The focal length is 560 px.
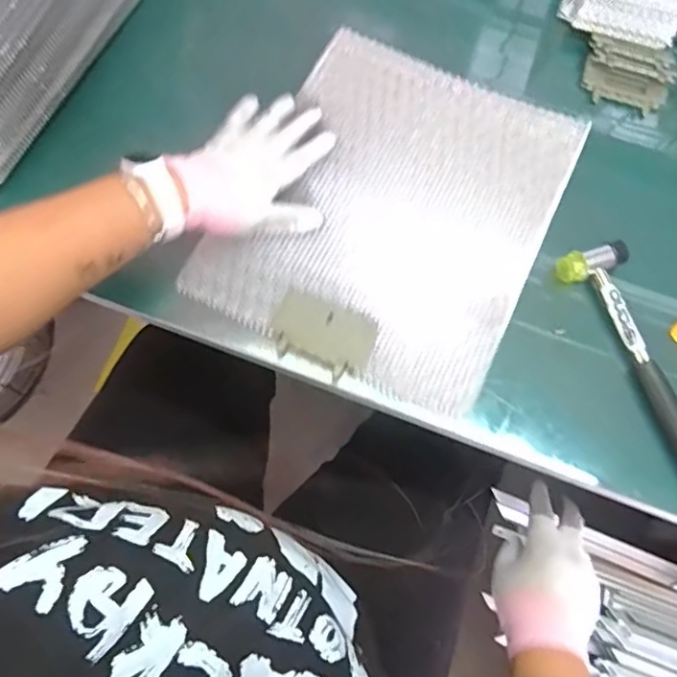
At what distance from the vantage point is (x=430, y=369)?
1.553ft

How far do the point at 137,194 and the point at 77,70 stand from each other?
0.712 feet

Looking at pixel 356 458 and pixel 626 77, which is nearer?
pixel 626 77

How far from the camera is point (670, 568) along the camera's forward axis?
0.596 meters

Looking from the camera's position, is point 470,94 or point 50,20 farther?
point 470,94

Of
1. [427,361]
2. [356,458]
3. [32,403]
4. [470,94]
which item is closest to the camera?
[427,361]

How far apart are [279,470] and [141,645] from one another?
0.932 m

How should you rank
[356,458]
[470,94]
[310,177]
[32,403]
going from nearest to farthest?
[310,177], [470,94], [356,458], [32,403]

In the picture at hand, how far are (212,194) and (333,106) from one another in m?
0.171

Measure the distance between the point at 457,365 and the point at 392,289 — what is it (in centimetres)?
9.0

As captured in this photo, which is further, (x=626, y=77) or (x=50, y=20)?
(x=626, y=77)

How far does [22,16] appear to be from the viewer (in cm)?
47.3

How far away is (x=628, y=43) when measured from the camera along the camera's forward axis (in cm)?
56.9

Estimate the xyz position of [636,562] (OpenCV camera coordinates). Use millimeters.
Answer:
(313, 235, 594)

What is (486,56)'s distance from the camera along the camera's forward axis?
1.186 m

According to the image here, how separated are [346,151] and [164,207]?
0.196m

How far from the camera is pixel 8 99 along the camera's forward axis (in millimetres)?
483

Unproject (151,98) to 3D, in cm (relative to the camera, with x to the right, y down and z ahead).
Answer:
(-23.0, -29.6, 69.5)

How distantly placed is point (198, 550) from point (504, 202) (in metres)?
0.412

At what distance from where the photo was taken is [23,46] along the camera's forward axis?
1.582 feet

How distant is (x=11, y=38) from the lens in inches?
18.42

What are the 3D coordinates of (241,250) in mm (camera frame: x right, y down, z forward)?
(-87, -79, 506)

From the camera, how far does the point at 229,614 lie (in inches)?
11.40
